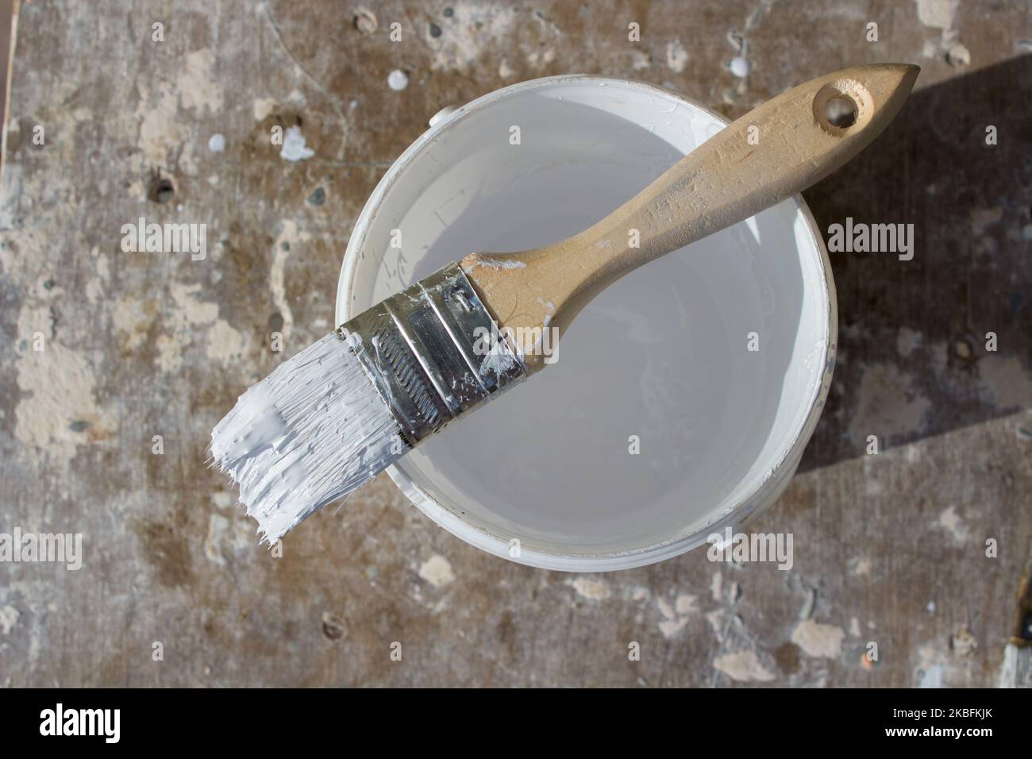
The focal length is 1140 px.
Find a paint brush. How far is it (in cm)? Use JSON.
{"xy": [516, 306], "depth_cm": 33.1}
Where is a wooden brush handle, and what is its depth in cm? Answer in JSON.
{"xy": [694, 199], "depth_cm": 33.1}
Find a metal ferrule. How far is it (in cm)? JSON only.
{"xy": [433, 352], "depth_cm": 33.0}
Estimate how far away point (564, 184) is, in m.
0.409
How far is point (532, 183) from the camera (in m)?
0.406
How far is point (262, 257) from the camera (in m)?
0.426
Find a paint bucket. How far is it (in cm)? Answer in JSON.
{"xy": [629, 360], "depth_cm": 41.0}
